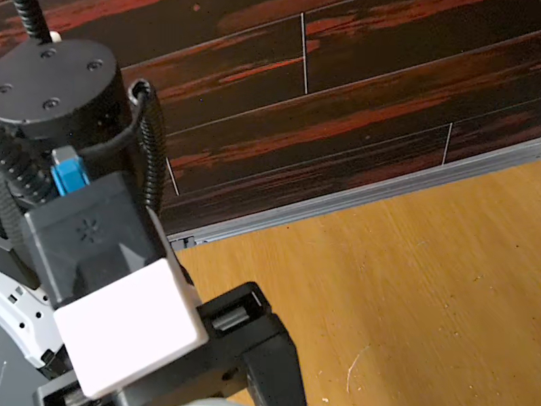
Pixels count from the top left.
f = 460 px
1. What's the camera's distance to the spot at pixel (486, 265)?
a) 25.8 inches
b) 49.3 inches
a
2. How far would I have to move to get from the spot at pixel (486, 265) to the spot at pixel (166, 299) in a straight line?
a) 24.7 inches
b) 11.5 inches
a
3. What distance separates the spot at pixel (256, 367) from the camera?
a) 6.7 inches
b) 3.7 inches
a
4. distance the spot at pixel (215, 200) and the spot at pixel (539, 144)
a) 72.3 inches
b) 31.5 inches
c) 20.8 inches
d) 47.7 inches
c
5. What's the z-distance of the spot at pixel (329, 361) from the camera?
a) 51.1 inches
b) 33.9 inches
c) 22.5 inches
c
